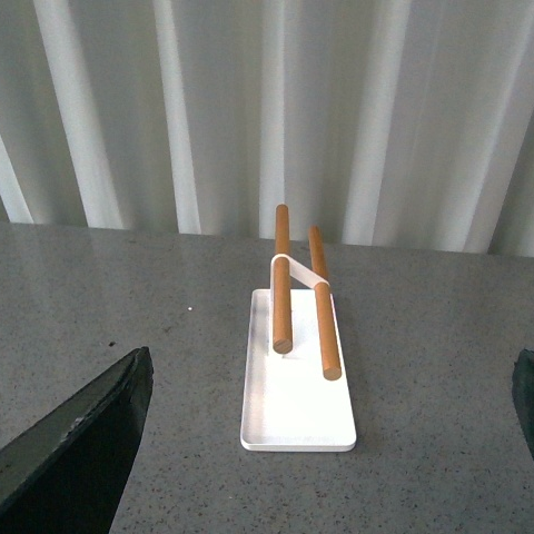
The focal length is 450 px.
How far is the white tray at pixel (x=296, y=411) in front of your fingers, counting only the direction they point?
Approximately 233 millimetres.
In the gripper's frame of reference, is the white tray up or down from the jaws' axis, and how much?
Down 266 millimetres.
